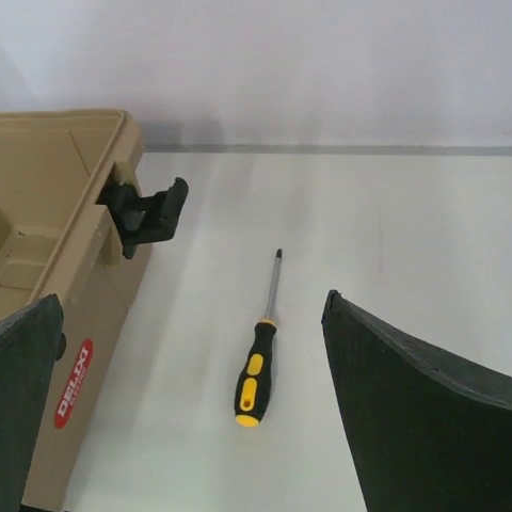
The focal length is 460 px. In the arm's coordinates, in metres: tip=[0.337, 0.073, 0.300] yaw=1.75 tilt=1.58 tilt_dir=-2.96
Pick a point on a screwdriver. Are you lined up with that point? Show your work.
Screwdriver: pixel (255, 372)
Going straight down, the gripper lands at: (258, 500)
Gap right in the picture ~ 0.007 m
Gap up in the picture ~ 0.096 m
Picture right, in the arm's axes = (cos(yaw), sin(yaw)) = (cos(1.75), sin(1.75)) = (-0.178, 0.984)
Picture up, in the arm's axes = (-sin(yaw), cos(yaw)) = (-0.984, -0.178)
Move = gap right * picture right + gap up * picture up = 0.007 * (-0.178, 0.984) + 0.096 * (-0.984, -0.178) = (-0.096, -0.010) m
New position = tip + move = (0.337, 0.073) + (-0.096, -0.010) = (0.241, 0.063) m
Distance to move = sqrt((-0.096)**2 + (-0.010)**2) = 0.097 m
Lined up (within 0.02 m)? 0.097 >= 0.02, so no
